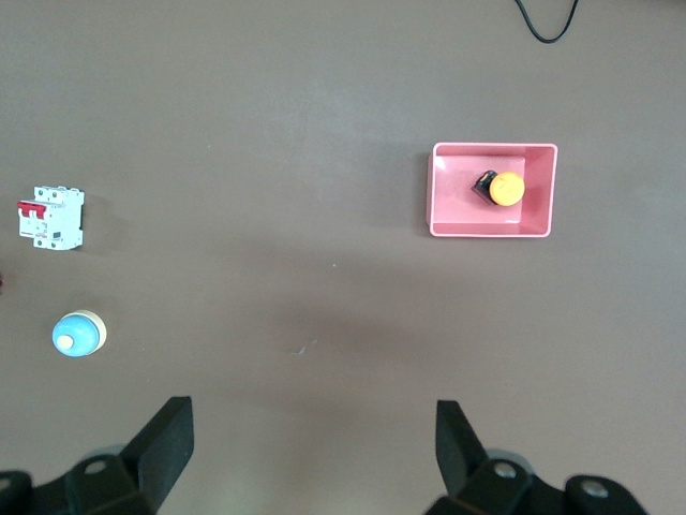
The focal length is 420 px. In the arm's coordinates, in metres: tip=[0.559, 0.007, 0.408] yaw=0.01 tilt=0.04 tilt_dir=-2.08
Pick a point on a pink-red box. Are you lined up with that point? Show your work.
Pink-red box: pixel (458, 214)
Where the gripper would land: (340, 258)
Gap right in the image ≈ 0.159 m
Gap up in the image ≈ 0.059 m
Image right, in the arm's axes = (cos(yaw), sin(yaw)) = (cos(0.01), sin(0.01)) = (1.000, 0.010)
Image up, in the arm's axes = (-sin(yaw), cos(yaw)) = (-0.010, 1.000)
Move = gap right * image right + gap up * image up = 0.159 * (1.000, 0.010) + 0.059 * (-0.010, 1.000) = (0.158, 0.061) m
Target = tip + move = (0.559, 0.007) + (0.158, 0.061) = (0.717, 0.068) m
Length of the move = sqrt(0.158^2 + 0.061^2) = 0.169 m
Lined up (within 0.02 m)? 0.169 >= 0.02, so no
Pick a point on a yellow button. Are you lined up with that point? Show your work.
Yellow button: pixel (506, 188)
Where the gripper would land: (340, 258)
Gap right in the image ≈ 0.192 m
Gap up in the image ≈ 0.092 m
Image right, in the arm's axes = (cos(yaw), sin(yaw)) = (cos(0.01), sin(0.01)) = (1.000, 0.010)
Image up, in the arm's axes = (-sin(yaw), cos(yaw)) = (-0.010, 1.000)
Move = gap right * image right + gap up * image up = 0.192 * (1.000, 0.010) + 0.092 * (-0.010, 1.000) = (0.191, 0.094) m
Target = tip + move = (0.559, 0.007) + (0.191, 0.094) = (0.750, 0.101) m
Length of the move = sqrt(0.191^2 + 0.094^2) = 0.213 m
Lined up (within 0.02 m)? 0.213 >= 0.02, so no
